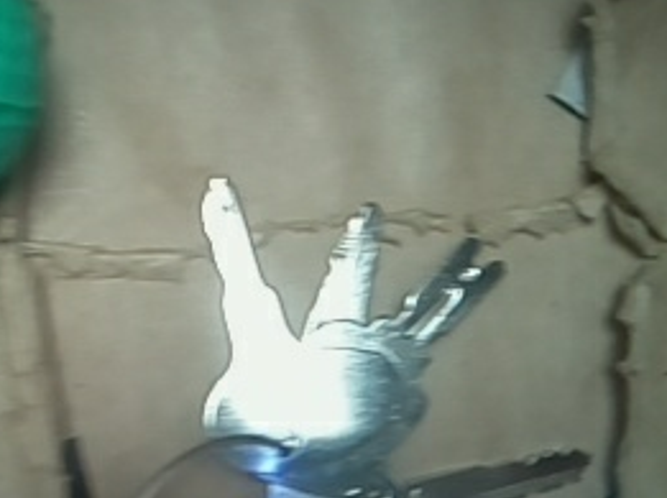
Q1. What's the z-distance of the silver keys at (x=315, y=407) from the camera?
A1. Approx. 14.3 centimeters.

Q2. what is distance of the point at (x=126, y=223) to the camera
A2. Approx. 13.8 centimeters.

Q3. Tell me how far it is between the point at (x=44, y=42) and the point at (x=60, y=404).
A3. Approx. 6.0 centimeters.

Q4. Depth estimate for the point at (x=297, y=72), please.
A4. Approx. 14.8 centimeters.

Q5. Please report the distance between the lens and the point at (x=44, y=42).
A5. Approx. 13.6 centimeters.

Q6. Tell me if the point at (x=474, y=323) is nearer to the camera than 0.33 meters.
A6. Yes.

